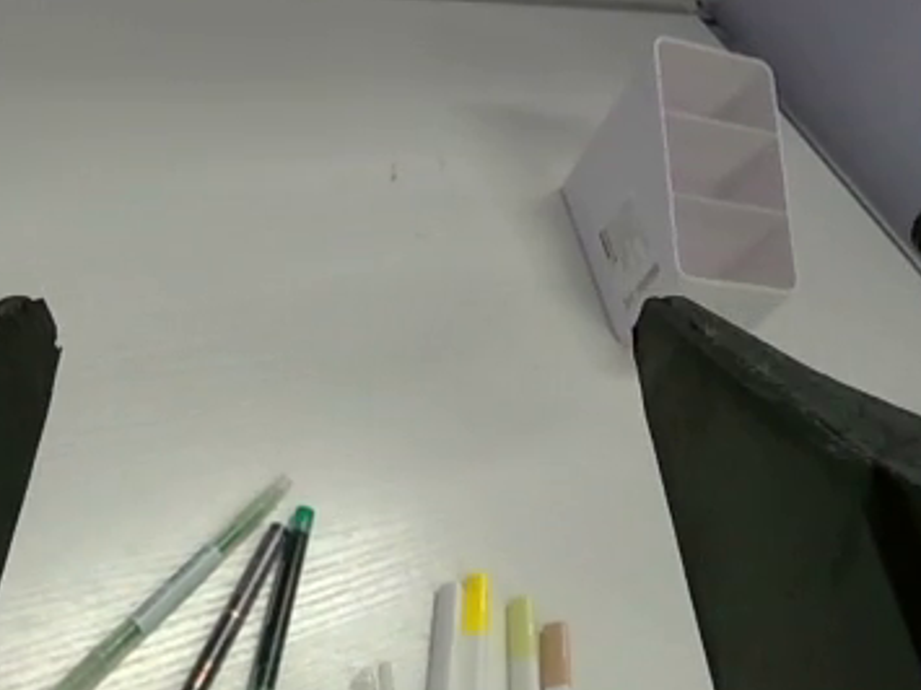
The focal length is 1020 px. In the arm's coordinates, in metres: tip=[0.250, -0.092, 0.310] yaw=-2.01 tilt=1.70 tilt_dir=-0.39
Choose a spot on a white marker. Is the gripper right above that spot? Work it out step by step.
White marker: at (520, 616)
Where the gripper would land: below the picture
Gap right in the picture ≈ 0.193 m
Gap up in the picture ≈ 0.116 m
Picture right, in the arm's axes = (cos(yaw), sin(yaw)) = (cos(-2.01), sin(-2.01)) = (-0.425, -0.905)
Picture up, in the arm's axes = (-sin(yaw), cos(yaw)) = (0.905, -0.425)
Move = gap right × picture right + gap up × picture up = 0.193 × (-0.425, -0.905) + 0.116 × (0.905, -0.425) = (0.023, -0.224) m
Goal = tip + move = (0.250, -0.092) + (0.023, -0.224) = (0.273, -0.316) m
Length of the move = √(0.023² + (-0.224)²) = 0.225 m
Lined up (within 0.02 m)? 0.225 ≥ 0.02, so no
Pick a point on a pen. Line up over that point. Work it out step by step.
Pen: at (227, 629)
Where the gripper would land: below the picture
Gap right in the picture ≈ 0.054 m
Gap up in the picture ≈ 0.086 m
Picture right, in the arm's axes = (cos(yaw), sin(yaw)) = (cos(-2.01), sin(-2.01)) = (-0.425, -0.905)
Picture up, in the arm's axes = (-sin(yaw), cos(yaw)) = (0.905, -0.425)
Move = gap right × picture right + gap up × picture up = 0.054 × (-0.425, -0.905) + 0.086 × (0.905, -0.425) = (0.055, -0.085) m
Goal = tip + move = (0.250, -0.092) + (0.055, -0.085) = (0.305, -0.177) m
Length of the move = √(0.055² + (-0.085)²) = 0.101 m
Lined up to begin with (within 0.02 m)? 0.101 ≥ 0.02, so no
